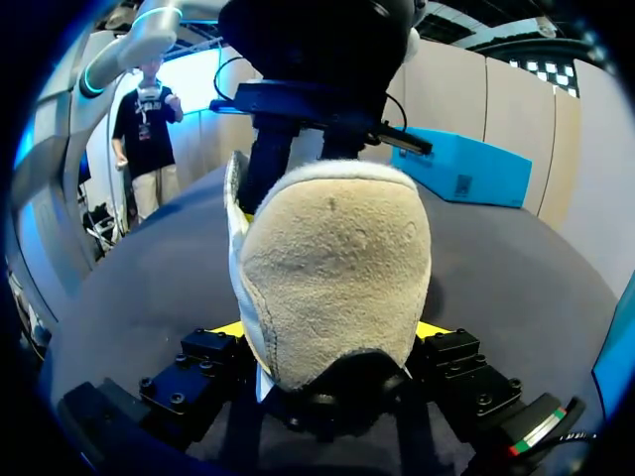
- How far into the scene is the spot at pixel (167, 225), counting from the camera?
- 0.286 m
- What distance is the spot at pixel (448, 327) from the camera at?
- 0.137 m
- Which is at less depth: the spot at pixel (264, 192) or the spot at pixel (196, 145)?
- the spot at pixel (264, 192)
- is the spot at pixel (485, 168) behind the spot at pixel (330, 365) depth-wise
True or false?
- true
